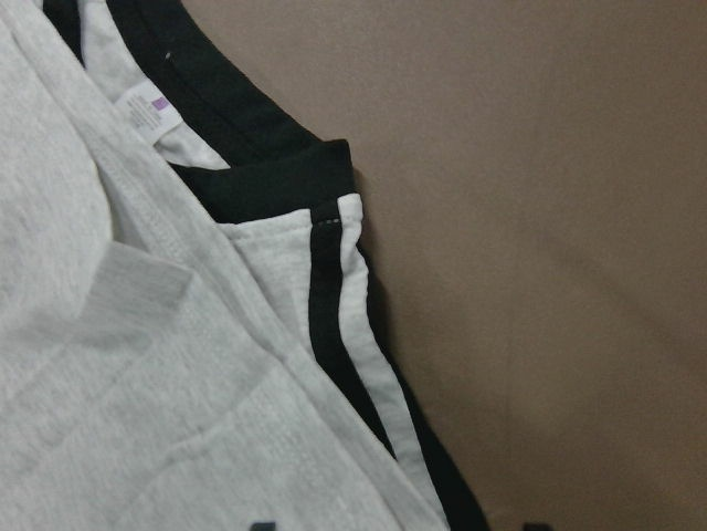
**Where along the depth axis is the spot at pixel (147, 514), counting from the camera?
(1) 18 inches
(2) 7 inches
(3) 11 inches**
(2)

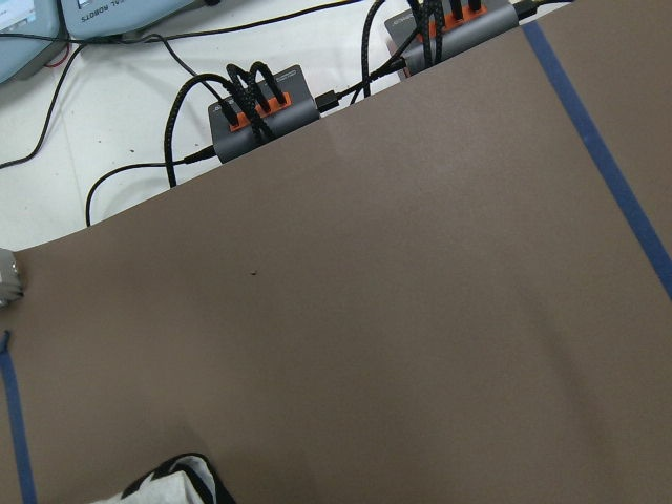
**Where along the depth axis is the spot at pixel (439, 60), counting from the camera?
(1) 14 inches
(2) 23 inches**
(1)

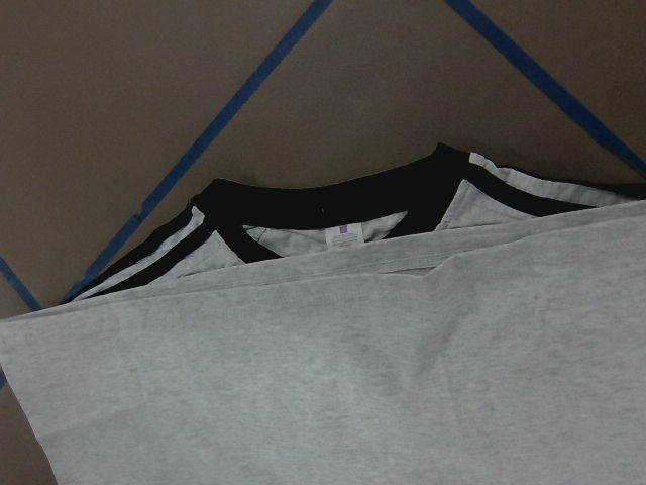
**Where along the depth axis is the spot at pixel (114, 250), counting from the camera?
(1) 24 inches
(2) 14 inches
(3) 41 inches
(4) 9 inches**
(2)

